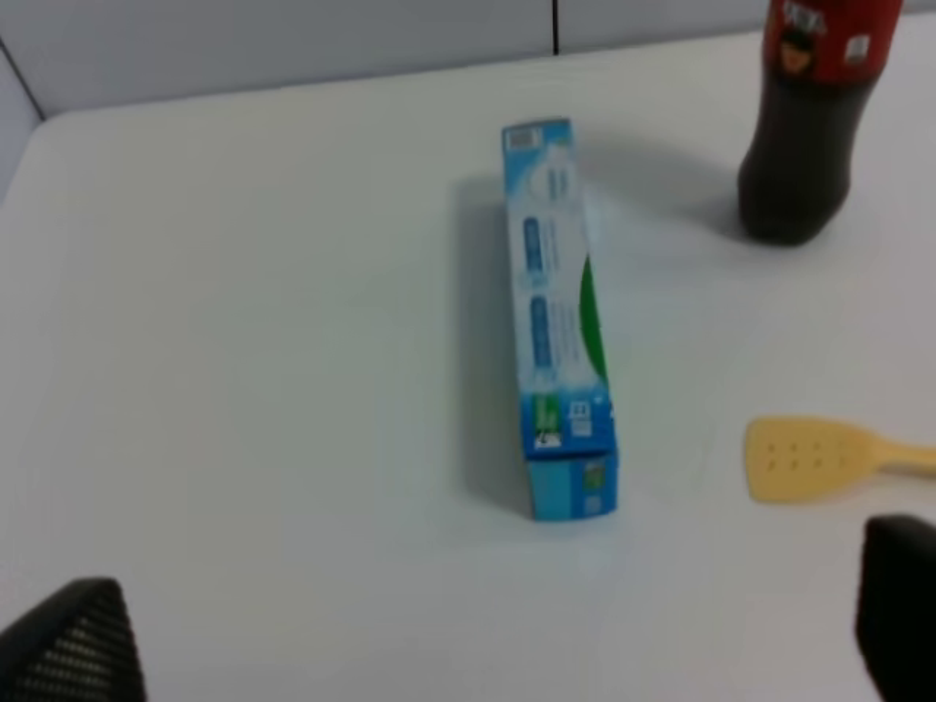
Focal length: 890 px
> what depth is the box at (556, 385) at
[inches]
Around 16.5 inches.
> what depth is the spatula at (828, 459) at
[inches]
Around 17.8 inches.
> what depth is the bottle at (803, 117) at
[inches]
Around 18.6 inches.
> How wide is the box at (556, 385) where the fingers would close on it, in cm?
I'd say 4.2 centimetres.
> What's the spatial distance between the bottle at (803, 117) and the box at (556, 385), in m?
~0.202 metres
